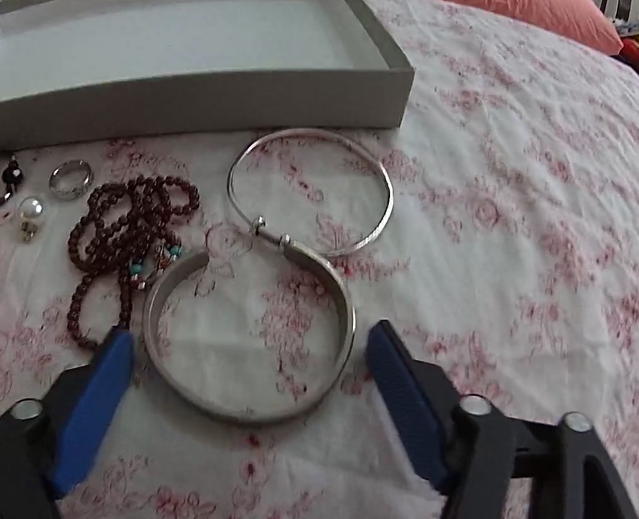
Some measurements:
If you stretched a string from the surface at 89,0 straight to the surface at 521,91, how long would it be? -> Roughly 36.6 cm in a straight line.
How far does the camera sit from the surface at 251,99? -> Looks like 15.8 cm.
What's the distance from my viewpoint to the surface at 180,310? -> That's 12.4 cm.
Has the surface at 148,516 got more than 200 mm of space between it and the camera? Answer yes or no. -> No.
